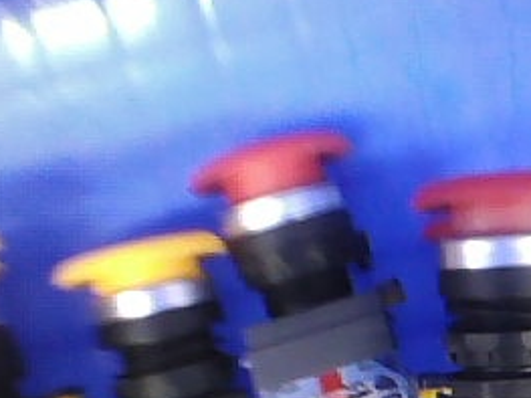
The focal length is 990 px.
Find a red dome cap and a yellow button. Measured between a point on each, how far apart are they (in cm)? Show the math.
Red dome cap: pixel (283, 162), depth ≈ 21.5 cm
Yellow button: pixel (144, 263), depth ≈ 21.2 cm
Offset in the image plane ≈ 3.7 cm
Depth offset = 21.5 − 21.2 = 0.3 cm
Total distance = √(offset in the image plane² + depth offset²) = √(3.7² + 0.3²) = 3.7 cm
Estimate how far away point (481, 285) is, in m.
0.19
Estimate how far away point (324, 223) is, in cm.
21.8
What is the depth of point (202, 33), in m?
0.25
